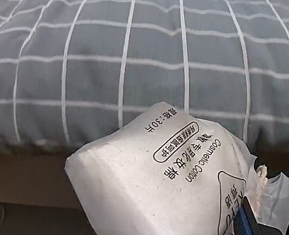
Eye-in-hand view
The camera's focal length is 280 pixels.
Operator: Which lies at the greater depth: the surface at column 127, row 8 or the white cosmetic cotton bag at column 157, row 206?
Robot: The surface at column 127, row 8
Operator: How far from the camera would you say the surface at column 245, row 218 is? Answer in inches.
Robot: 3.4 inches
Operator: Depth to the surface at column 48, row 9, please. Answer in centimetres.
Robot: 25.0 centimetres
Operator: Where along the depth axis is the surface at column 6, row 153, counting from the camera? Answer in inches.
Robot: 9.4 inches
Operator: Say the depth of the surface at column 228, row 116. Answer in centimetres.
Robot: 20.1 centimetres
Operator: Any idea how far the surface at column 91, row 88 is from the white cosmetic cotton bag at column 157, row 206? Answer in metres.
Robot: 0.149 metres
